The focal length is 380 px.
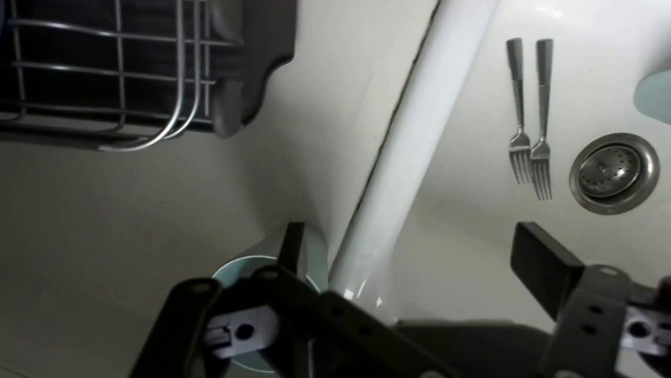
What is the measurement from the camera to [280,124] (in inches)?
14.08

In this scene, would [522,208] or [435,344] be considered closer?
[435,344]

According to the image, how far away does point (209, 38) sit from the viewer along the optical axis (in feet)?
0.920

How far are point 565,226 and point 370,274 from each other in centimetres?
33.6

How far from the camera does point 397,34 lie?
33.1 cm

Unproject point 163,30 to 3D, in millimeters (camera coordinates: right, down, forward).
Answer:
(-142, -130, 311)

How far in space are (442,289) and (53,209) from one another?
0.468 metres

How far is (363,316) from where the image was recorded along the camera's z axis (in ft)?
0.295

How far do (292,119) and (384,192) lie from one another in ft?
0.357

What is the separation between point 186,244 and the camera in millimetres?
395

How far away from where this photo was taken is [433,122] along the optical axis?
342mm

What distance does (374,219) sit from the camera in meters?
0.368

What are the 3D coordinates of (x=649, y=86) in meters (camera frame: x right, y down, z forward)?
(0.397, -0.134, 0.492)

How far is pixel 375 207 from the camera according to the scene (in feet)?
1.197

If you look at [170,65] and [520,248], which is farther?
[170,65]

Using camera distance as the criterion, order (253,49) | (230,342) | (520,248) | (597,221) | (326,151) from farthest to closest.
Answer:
(597,221)
(326,151)
(253,49)
(520,248)
(230,342)

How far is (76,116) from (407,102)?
0.935 feet

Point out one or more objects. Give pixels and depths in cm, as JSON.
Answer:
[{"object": "dish rack", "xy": [121, 67], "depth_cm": 31.3}, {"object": "drain", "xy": [610, 170], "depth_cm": 53.2}]
